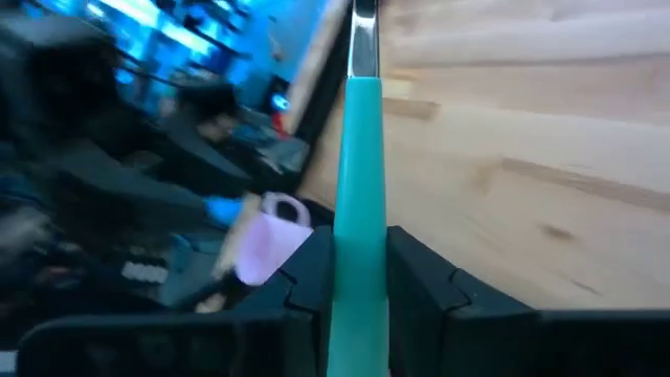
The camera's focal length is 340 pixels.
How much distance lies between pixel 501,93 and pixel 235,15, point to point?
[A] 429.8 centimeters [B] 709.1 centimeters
A
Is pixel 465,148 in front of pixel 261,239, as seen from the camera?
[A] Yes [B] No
A
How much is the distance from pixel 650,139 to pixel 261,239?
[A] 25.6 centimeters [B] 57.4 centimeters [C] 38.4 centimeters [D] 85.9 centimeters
C
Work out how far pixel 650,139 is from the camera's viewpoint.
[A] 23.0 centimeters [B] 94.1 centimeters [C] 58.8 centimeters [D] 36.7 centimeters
A
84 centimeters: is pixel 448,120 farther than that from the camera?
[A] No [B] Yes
A
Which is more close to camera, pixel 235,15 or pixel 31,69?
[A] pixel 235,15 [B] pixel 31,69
B
